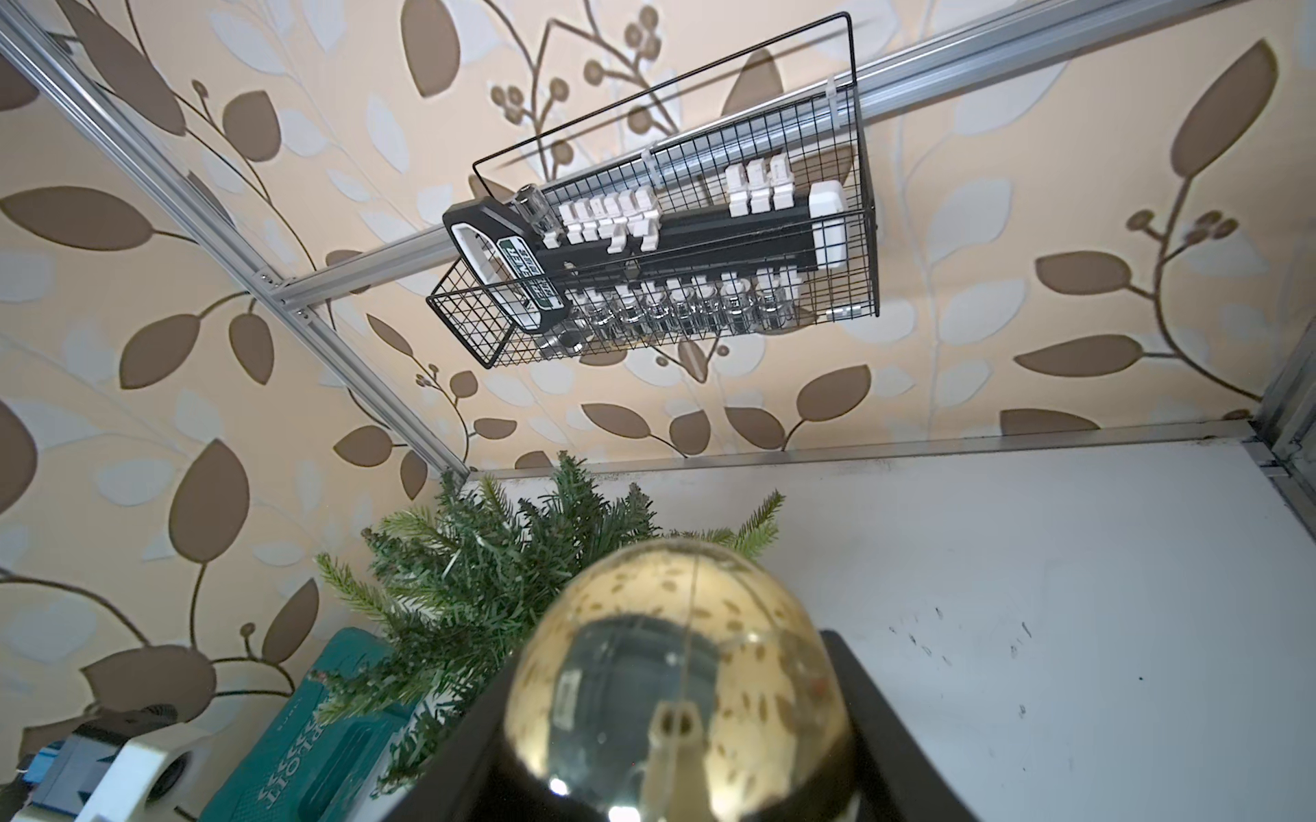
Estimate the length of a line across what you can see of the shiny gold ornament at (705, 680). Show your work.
True size ~ 5.0 cm
Edges: (514, 680), (836, 680)
Size in the image = 836 - 514 = 322 px
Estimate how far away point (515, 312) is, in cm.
44.6
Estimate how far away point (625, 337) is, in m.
0.386
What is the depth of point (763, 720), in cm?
6.2
